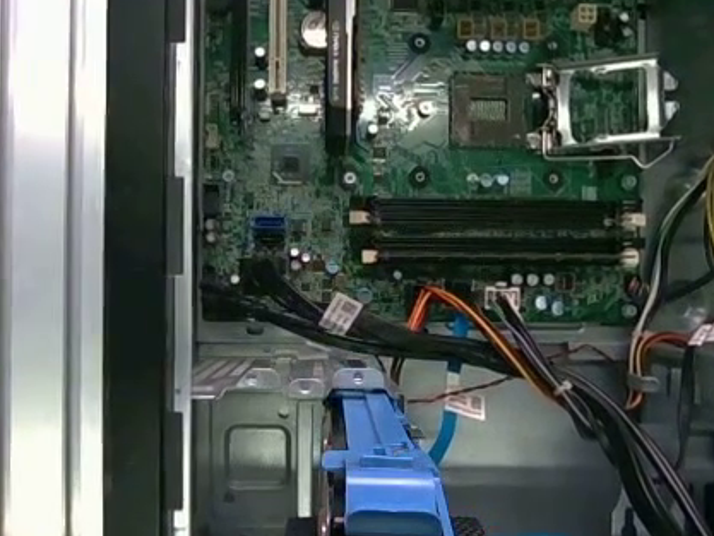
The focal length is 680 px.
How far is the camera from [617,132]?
0.387 m

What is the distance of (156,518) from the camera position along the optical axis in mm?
210

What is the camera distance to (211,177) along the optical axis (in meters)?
0.372

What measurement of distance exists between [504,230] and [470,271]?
0.030 m

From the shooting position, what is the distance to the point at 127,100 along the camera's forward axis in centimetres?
21.5

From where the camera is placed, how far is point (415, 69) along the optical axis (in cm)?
38.3

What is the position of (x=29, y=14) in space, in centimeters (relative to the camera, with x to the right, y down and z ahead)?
(-19.0, -14.7, 38.9)

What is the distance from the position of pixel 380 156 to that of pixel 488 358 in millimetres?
127

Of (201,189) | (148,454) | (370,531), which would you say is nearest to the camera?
(370,531)

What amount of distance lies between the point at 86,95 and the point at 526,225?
0.261 m

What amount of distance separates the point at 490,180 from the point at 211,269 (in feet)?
0.523

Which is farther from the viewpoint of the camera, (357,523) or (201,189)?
(201,189)

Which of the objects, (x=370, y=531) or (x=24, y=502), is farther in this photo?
(x=24, y=502)

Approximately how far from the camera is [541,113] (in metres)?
0.385

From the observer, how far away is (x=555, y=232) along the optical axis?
0.379 meters

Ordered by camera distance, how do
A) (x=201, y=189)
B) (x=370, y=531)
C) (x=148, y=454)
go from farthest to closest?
(x=201, y=189) > (x=148, y=454) > (x=370, y=531)

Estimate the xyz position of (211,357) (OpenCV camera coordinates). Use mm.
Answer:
(-79, 48, 365)

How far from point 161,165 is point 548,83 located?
0.818 ft

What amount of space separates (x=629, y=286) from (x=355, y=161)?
16.8cm

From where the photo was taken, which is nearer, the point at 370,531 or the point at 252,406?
the point at 370,531

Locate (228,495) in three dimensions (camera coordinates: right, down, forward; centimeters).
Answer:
(-7.3, 12.9, 37.8)

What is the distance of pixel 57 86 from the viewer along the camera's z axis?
388 mm

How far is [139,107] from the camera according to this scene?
215 millimetres
